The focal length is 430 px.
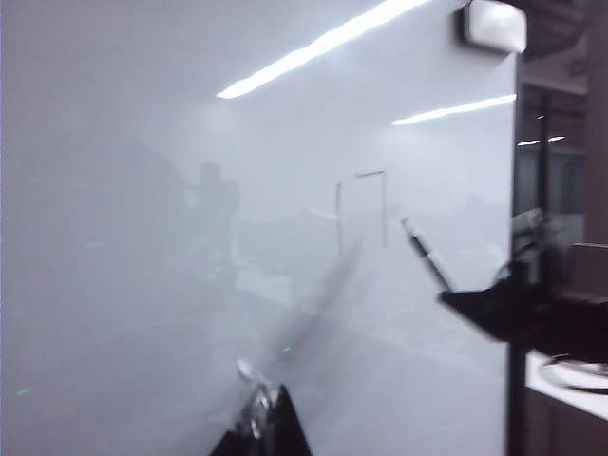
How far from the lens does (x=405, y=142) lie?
0.62 metres

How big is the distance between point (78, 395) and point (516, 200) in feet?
2.24

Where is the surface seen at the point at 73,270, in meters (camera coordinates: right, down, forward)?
(-0.226, 0.039, 0.412)

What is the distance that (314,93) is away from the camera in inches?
21.34

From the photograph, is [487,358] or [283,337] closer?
[283,337]

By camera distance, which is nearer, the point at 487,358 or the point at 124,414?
the point at 124,414

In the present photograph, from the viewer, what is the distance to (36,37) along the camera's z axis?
387 mm

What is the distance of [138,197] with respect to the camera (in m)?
0.44

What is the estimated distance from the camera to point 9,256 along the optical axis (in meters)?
0.39

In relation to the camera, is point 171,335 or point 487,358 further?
point 487,358

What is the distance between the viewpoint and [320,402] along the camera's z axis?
0.55 m

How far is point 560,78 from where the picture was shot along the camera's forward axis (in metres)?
2.81

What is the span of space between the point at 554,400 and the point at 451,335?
2.165ft

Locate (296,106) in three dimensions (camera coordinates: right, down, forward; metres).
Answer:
(-0.019, -0.150, 0.530)

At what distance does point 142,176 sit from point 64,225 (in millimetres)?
86

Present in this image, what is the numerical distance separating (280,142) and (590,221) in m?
2.70

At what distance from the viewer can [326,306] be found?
1.815 ft

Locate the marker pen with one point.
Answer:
(427, 255)
